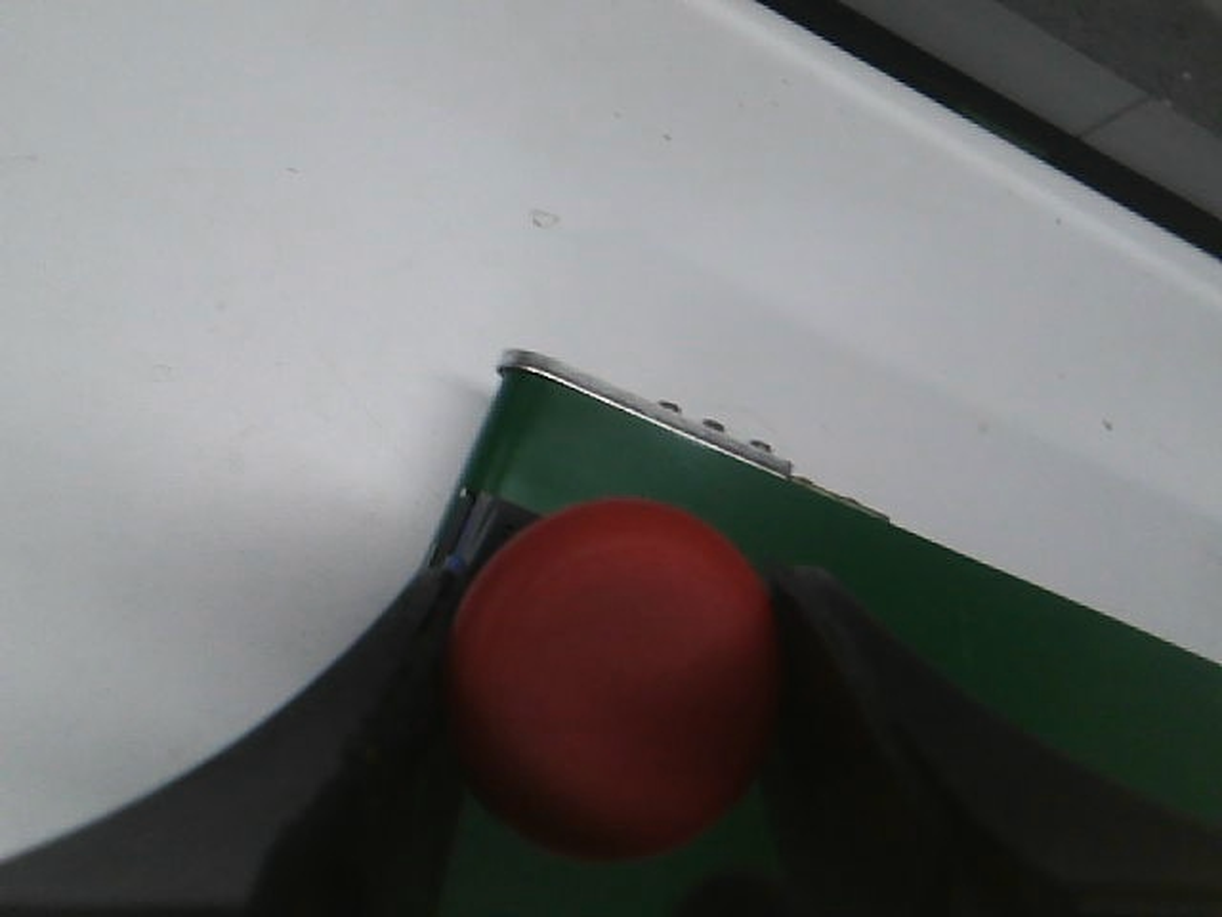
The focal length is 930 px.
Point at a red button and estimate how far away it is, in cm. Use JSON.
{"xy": [613, 660], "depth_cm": 10.2}
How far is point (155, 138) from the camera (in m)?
0.285
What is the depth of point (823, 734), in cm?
9.6
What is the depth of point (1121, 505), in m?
0.361
